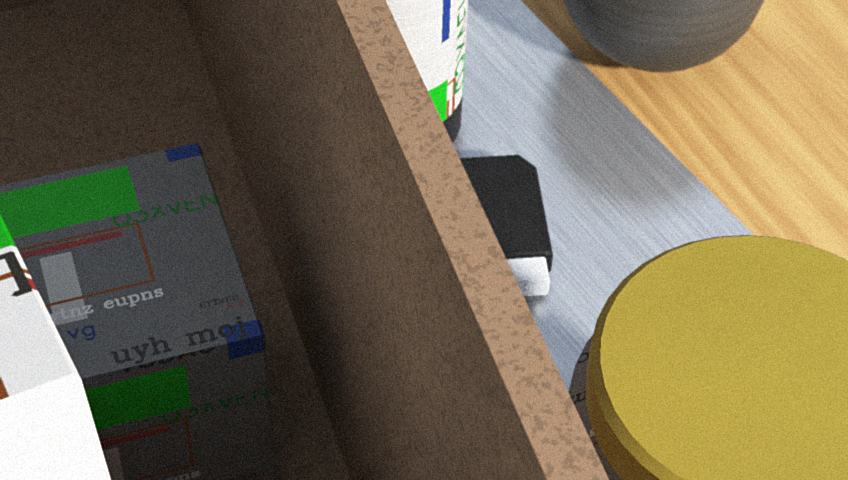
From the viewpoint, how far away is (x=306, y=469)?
462 mm

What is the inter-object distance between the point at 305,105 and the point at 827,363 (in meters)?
0.13

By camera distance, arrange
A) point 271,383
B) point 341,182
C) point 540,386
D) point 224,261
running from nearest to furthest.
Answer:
point 540,386 → point 341,182 → point 224,261 → point 271,383

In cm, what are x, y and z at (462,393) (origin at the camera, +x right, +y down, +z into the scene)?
(0.7, 2.7, 30.7)

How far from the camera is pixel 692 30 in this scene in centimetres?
52.8

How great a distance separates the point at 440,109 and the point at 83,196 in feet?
0.44

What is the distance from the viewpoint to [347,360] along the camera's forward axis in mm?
421

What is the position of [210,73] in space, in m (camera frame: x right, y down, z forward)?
(-0.068, -0.053, 0.552)

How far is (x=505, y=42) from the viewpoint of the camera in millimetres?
576

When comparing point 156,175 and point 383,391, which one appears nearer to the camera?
point 383,391

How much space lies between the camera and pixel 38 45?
56.7cm

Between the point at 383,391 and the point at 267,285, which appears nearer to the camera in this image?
the point at 383,391

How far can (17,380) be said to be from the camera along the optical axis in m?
0.27

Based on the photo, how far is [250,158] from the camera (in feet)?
1.66

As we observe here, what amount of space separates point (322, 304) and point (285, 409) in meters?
0.05

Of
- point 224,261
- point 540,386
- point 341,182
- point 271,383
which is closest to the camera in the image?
point 540,386

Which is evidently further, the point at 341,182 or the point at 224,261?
the point at 224,261

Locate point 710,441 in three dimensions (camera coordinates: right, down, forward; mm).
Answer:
(59, 41, 356)

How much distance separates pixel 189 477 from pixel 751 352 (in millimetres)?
147

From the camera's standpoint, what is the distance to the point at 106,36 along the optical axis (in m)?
0.57

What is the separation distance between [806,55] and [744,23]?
5.0 centimetres

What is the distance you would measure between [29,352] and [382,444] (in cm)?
14.0

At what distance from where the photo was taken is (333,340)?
435 mm
